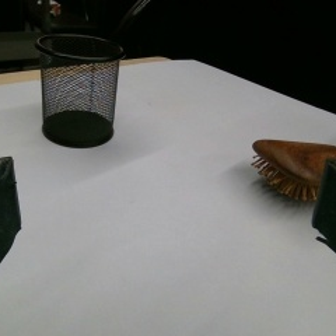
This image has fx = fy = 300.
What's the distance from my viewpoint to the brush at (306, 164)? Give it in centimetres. 29.8 cm.
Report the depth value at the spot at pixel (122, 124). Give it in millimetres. 392 mm.
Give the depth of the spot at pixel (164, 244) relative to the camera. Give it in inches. 9.4 in.
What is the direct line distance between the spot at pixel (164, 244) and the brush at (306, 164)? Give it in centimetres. 16.0 cm.
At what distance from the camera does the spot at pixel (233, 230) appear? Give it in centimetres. 26.7 cm.
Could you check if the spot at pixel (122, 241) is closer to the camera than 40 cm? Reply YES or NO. YES.
